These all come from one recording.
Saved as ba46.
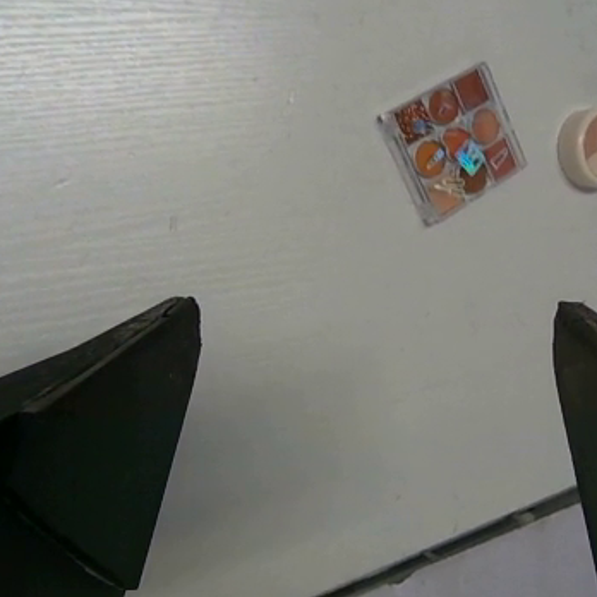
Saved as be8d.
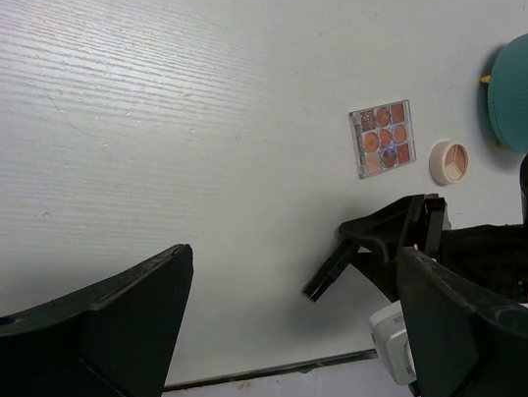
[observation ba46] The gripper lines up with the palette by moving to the right.
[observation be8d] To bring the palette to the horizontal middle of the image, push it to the left.
